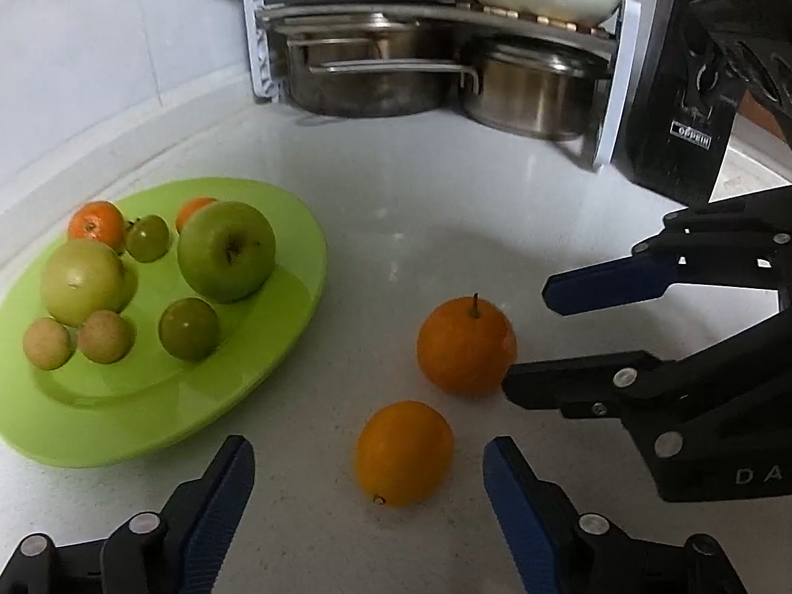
> Estimate the smooth orange at 405,448's real width, not how big it looks in the image.
(A) 4.6 centimetres (B) 3.3 centimetres (C) 6.5 centimetres
B
> How far apart, point to point, are the larger green fruit at 225,244 and the green plate at 83,414?
(A) 10.4 centimetres (B) 2.2 centimetres (C) 3.7 centimetres (D) 6.2 centimetres
A
